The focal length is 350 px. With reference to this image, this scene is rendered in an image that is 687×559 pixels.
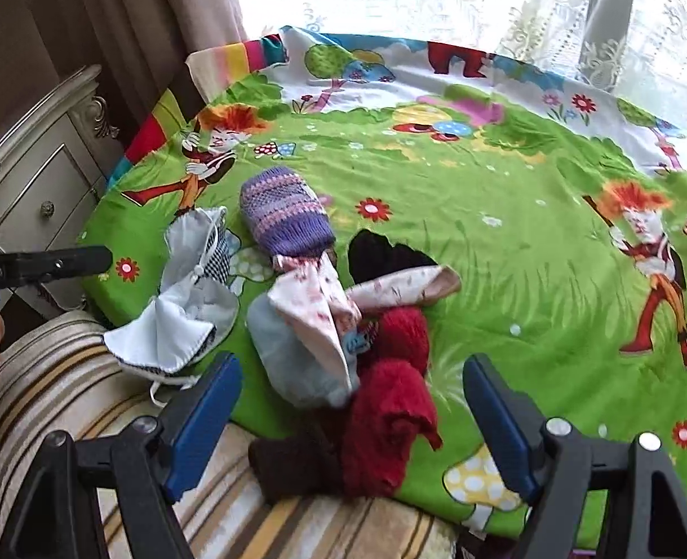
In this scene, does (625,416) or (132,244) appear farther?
(132,244)

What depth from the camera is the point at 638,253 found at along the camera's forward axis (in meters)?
0.28

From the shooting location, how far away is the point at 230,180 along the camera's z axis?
431mm

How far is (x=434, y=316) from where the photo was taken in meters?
0.28

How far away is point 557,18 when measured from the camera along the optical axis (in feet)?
1.19

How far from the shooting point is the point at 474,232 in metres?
0.33

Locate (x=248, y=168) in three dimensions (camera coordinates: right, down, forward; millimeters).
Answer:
(-129, -149, 440)

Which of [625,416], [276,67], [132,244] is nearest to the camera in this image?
[625,416]

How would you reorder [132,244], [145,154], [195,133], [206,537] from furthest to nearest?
[195,133]
[145,154]
[132,244]
[206,537]

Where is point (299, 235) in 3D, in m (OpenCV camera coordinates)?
(-0.042, -0.041, 0.324)

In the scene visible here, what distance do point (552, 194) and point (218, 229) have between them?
370 millimetres

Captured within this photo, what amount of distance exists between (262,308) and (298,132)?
30.8cm

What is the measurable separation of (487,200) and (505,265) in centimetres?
9.1

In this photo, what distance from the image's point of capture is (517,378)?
244mm

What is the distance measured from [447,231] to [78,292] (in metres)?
0.64

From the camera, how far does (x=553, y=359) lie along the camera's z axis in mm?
246

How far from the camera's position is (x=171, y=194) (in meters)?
0.43

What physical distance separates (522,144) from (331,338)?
0.41 meters

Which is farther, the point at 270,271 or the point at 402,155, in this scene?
the point at 402,155

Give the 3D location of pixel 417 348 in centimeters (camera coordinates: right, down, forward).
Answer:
(4.7, 4.4, 21.7)

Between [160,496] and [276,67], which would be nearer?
[160,496]

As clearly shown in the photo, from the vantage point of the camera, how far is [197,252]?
0.950 feet

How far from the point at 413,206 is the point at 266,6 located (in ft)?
1.80
